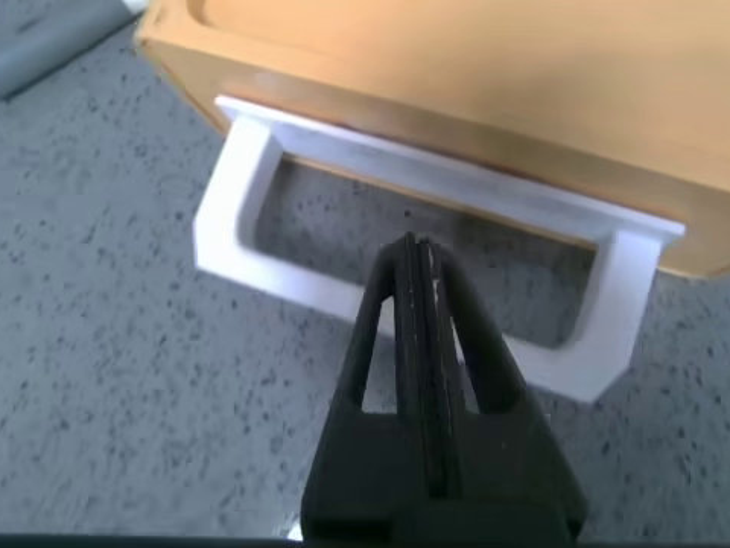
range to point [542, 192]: 5.5 inches
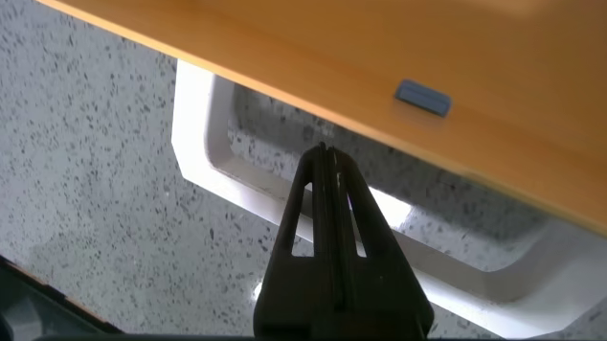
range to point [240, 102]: 5.8 inches
